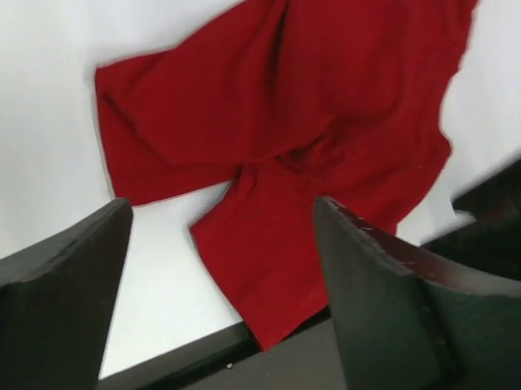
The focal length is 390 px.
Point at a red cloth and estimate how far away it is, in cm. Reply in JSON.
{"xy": [305, 95], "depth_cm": 40.8}
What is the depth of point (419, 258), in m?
0.087
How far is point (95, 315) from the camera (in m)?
0.110
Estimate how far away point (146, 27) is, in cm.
38.2
